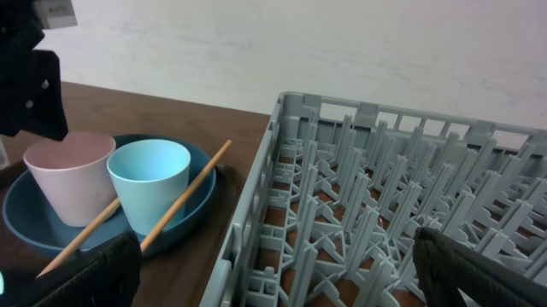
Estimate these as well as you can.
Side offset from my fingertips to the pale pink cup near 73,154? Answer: Left: 8.4 inches
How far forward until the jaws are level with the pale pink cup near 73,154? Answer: 7.6 inches
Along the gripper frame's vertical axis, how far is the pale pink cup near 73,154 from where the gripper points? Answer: Down: 2.1 inches
